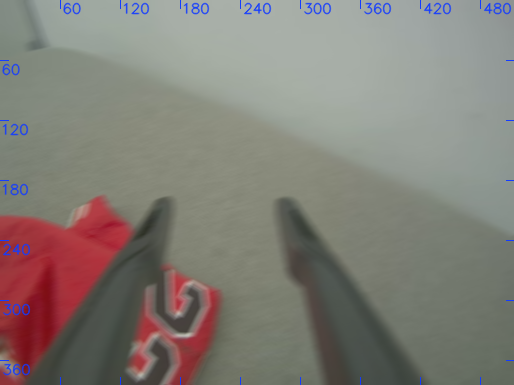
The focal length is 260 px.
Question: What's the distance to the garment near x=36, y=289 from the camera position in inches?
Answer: 7.5 in

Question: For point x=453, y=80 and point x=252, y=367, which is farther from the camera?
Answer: point x=453, y=80

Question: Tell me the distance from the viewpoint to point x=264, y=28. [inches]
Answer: 20.8 in

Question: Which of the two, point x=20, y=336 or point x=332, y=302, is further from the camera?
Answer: point x=20, y=336

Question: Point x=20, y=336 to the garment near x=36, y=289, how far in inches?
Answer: 1.4 in

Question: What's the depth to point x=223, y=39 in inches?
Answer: 22.7 in

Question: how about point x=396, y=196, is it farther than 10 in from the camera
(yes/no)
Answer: yes

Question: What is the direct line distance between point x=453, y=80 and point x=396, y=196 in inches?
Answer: 9.4 in

